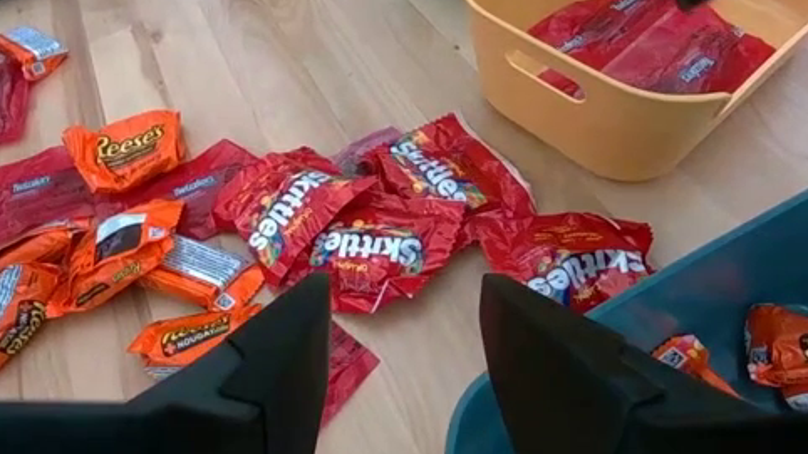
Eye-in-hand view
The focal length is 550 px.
**Question:** With columns numbered from the left edge, is the column shift that would bring the orange candy wrapper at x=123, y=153 to the centre negative or positive?
**Answer:** positive

**Question:** For someone facing the lens head-on, which arm, right or left, could reach the orange bin at x=626, y=131 without crossing their body?
**Answer:** left

**Question:** To set a sponge in the same half of the image as the part of the orange bin at x=626, y=131, should the robot put it in the right or left half?
**Answer:** right

